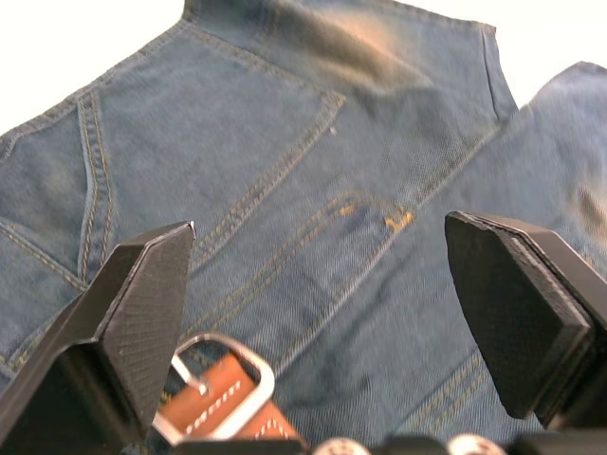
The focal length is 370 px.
Distance, the spot at <90, 71> to the spot at <498, 124>?
A. 439 millimetres B. 312 millimetres
Answer:
B. 312 millimetres
please estimate depth for the spot at <498, 124>
A. 277 millimetres B. 966 millimetres C. 1805 millimetres D. 517 millimetres
Answer:
A. 277 millimetres
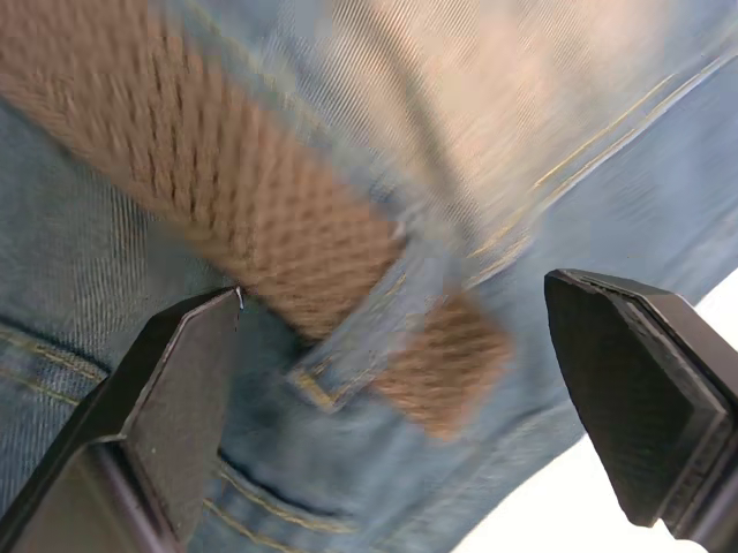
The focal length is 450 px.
Distance, the spot at <437, 485> to the spot at <444, 349>?
A. 43 millimetres B. 20 millimetres
Answer:
A. 43 millimetres
please estimate depth for the spot at <656, 36>
A. 268 millimetres B. 149 millimetres
Answer:
B. 149 millimetres
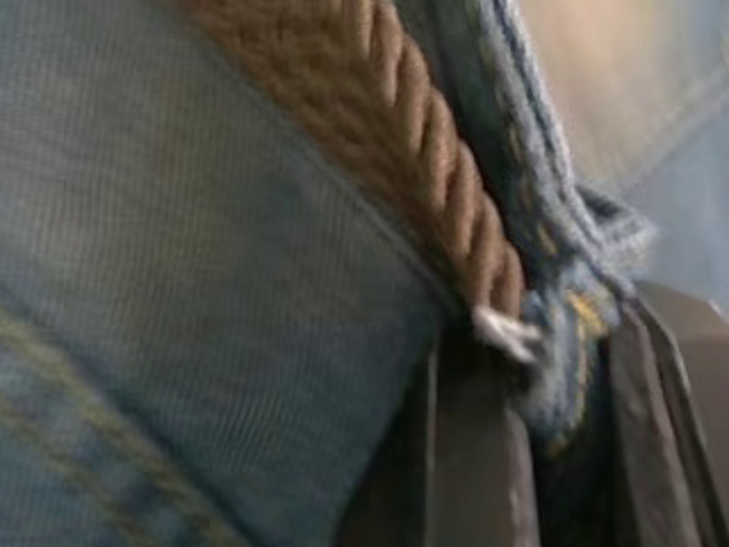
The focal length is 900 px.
Distance, the spot at <418, 377> to the spot at <217, 324>?
A. 71 millimetres B. 33 millimetres C. 7 millimetres D. 15 millimetres
Answer:
B. 33 millimetres
please estimate depth for the spot at <418, 377>
A. 74 millimetres B. 22 millimetres C. 12 millimetres D. 40 millimetres
Answer:
A. 74 millimetres
